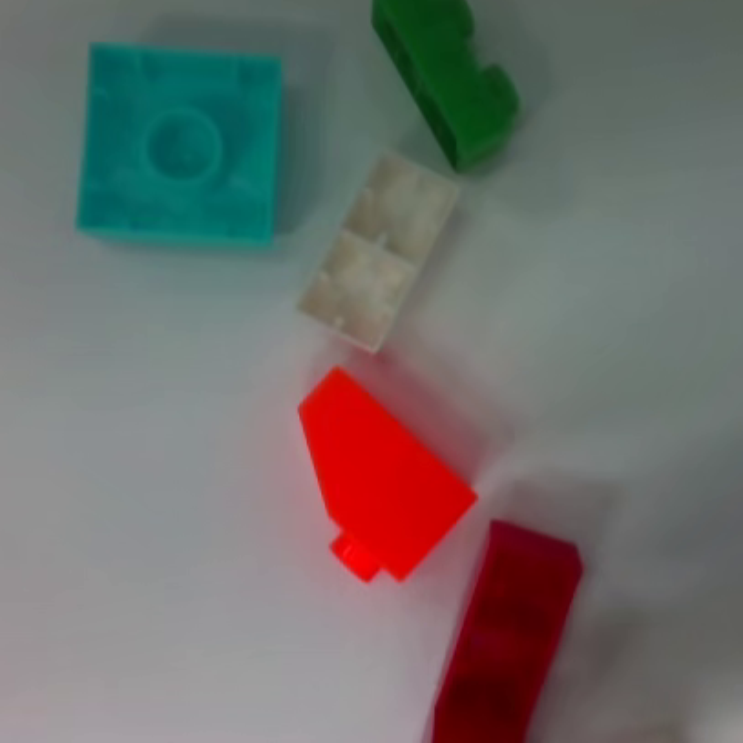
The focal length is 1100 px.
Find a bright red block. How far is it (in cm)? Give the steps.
Location: (384, 479)
Opposite edges: (302, 428), (433, 548)
Apparent span = sqrt((433 - 302)^2 + (548 - 428)^2) = 178 px
True span ≈ 2.9 cm
Depth = focal length * true span / apparent span = 1100 * 2.9 / 178 = 17.9 cm
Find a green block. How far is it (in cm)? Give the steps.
Location: (444, 41)
Opposite edges: (406, 87), (476, 48)
Apparent span = sqrt((476 - 406)^2 + (87 - 48)^2) = 80 px
True span ≈ 1.4 cm
Depth = focal length * true span / apparent span = 1100 * 1.4 / 80 = 19.2 cm
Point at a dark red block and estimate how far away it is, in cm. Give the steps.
Location: (508, 636)
Opposite edges: (458, 628), (553, 659)
Apparent span = sqrt((553 - 458)^2 + (659 - 628)^2) = 100 px
True span ≈ 1.6 cm
Depth = focal length * true span / apparent span = 1100 * 1.6 / 100 = 17.6 cm
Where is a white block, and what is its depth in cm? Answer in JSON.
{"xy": [382, 251], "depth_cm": 18.5}
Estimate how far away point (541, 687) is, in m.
0.187
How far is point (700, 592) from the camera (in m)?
0.190
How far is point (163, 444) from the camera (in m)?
0.189
